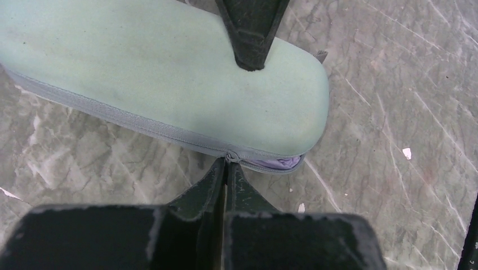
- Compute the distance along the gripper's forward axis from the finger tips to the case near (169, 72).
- Approx. 2.0 cm.
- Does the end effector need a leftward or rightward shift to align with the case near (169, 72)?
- Left.
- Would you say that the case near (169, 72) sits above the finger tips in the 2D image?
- Yes.
